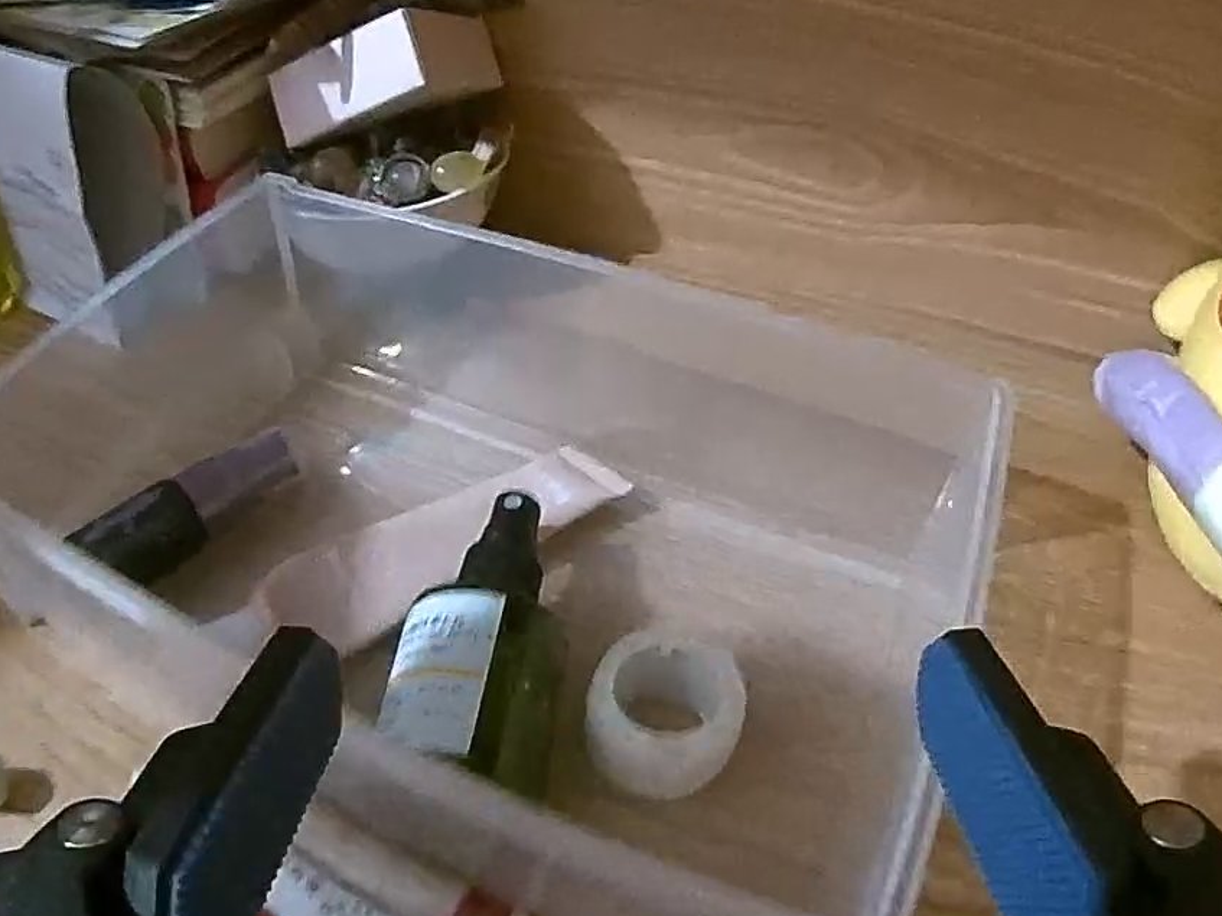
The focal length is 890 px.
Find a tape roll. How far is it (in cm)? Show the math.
Location: (665, 711)
Endpoints: (585, 700), (742, 736)
Size in pixels = √((742 - 585)² + (736 - 700)²) = 161 px
Actual size ≈ 3.8 cm
Depth = focal length · actual size / size in pixels = 890 · 3.8 / 161 = 21.0 cm
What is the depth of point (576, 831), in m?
0.133
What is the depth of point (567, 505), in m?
0.272
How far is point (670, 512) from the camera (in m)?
0.286
